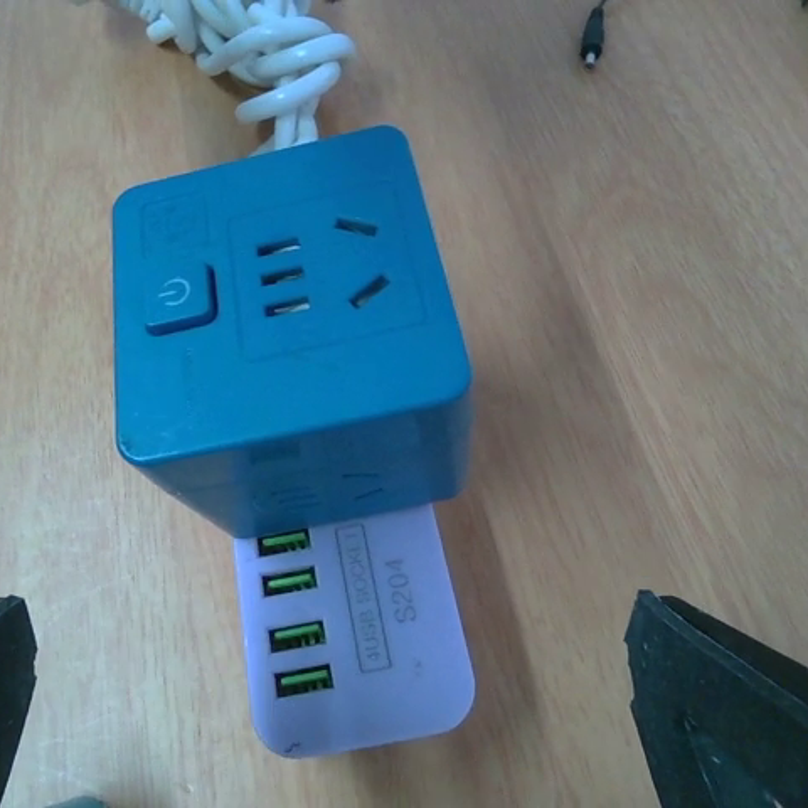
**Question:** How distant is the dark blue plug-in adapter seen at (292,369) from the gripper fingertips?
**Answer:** about 4.1cm

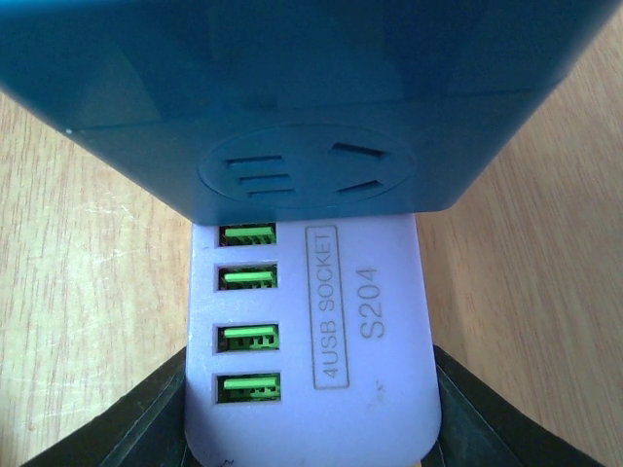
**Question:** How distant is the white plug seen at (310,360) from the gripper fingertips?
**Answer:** about 2.3cm

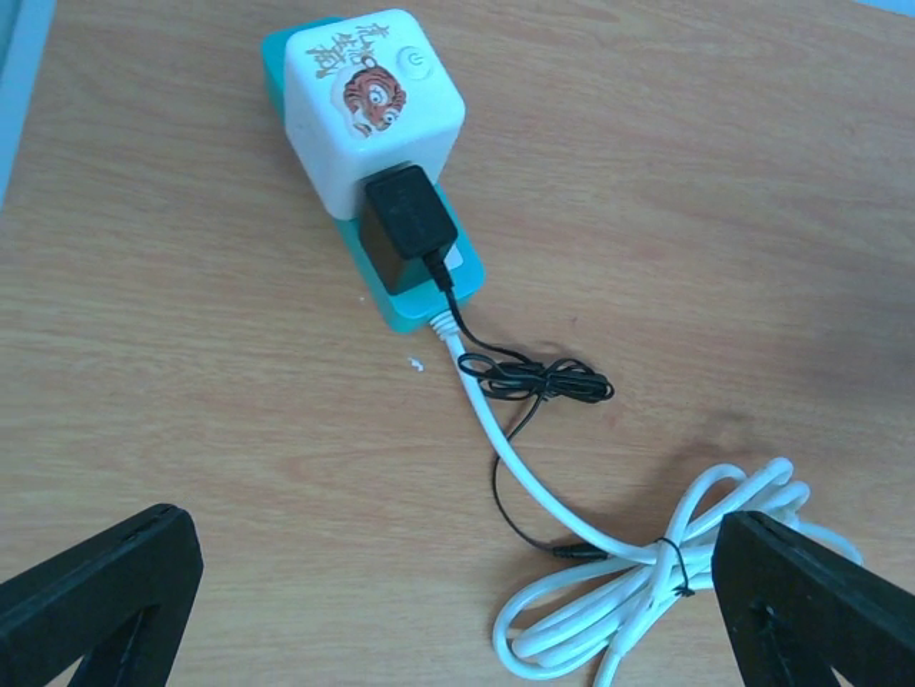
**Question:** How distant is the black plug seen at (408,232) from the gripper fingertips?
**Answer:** about 14.1cm

